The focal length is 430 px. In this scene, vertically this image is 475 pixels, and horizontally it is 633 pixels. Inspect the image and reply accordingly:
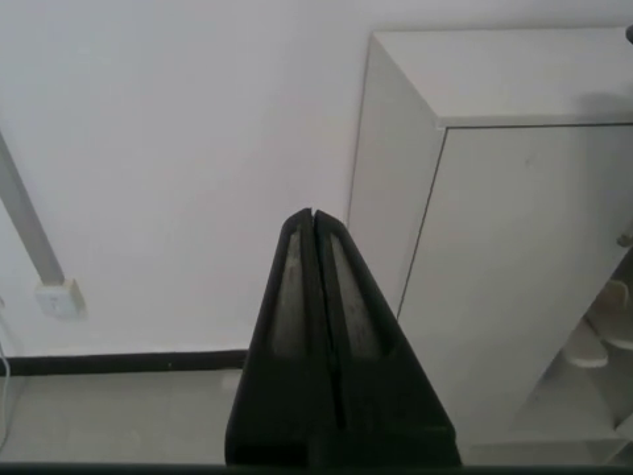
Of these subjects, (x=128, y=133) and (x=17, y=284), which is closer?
(x=128, y=133)

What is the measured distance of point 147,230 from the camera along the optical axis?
67.7 centimetres

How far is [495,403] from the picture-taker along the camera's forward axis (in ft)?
2.143

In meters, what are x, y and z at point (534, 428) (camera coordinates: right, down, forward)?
(0.367, 0.324, 0.764)

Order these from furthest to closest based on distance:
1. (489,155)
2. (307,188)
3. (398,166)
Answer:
1. (307,188)
2. (398,166)
3. (489,155)

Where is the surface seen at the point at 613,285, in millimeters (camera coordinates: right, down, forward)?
(457, 75, 712)

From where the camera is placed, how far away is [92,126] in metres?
0.563

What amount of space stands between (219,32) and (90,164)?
0.263m

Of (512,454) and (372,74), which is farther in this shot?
(512,454)

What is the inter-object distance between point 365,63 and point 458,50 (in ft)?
0.422

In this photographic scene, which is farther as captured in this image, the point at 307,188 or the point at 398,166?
the point at 307,188

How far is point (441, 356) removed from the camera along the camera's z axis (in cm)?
54.2

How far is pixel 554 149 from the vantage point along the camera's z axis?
367 mm

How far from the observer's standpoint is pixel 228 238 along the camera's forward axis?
0.707 meters

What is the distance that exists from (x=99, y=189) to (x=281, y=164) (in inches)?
10.82

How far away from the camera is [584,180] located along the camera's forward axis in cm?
39.4

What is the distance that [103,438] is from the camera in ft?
2.628

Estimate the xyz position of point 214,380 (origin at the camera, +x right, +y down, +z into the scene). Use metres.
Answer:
(-0.219, 0.304, 0.900)

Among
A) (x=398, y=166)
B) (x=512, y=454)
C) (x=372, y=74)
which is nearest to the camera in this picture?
(x=398, y=166)

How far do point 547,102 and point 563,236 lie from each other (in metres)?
0.141

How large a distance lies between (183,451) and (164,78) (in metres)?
0.666

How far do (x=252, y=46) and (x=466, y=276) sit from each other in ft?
1.201

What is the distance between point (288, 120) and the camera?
1.942 ft
